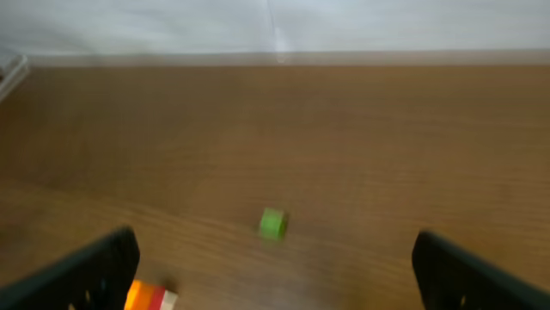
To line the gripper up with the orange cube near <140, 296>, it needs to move 15 cm left.
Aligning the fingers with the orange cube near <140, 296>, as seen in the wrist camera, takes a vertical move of 20 cm down.
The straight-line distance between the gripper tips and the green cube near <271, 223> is 27 cm.
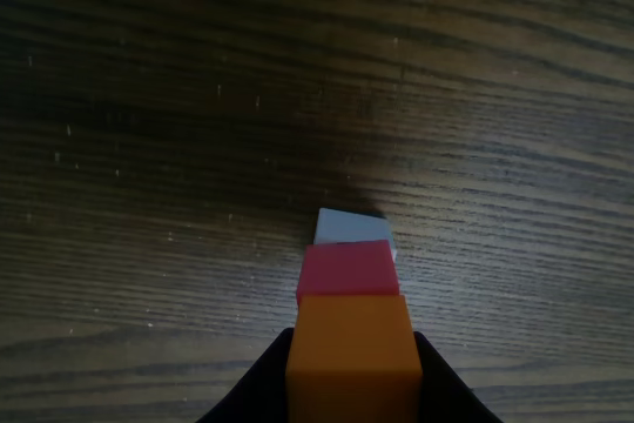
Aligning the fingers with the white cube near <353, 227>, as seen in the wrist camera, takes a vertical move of 1 cm up.
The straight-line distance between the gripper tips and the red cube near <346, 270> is 2 cm.
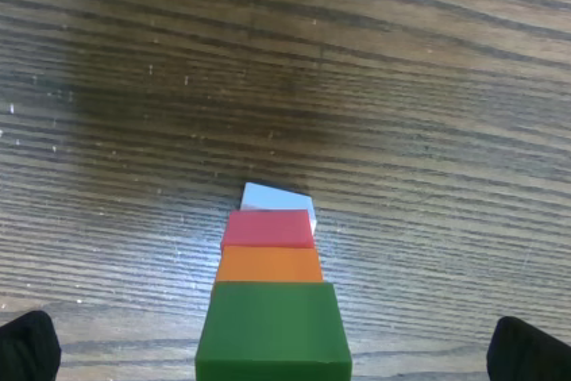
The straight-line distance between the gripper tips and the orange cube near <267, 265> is 2 cm.
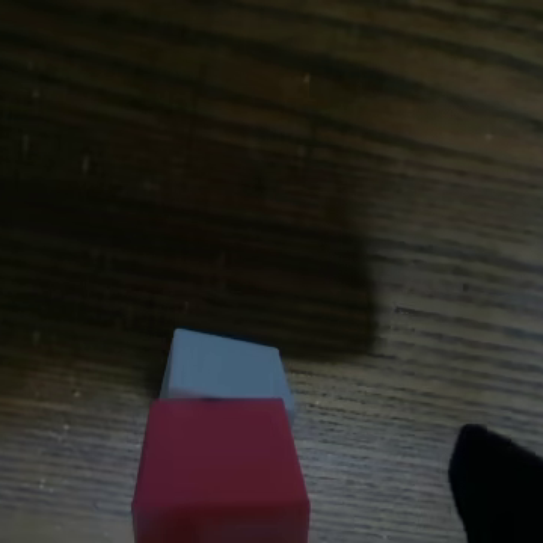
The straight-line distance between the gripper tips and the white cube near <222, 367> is 2 cm.
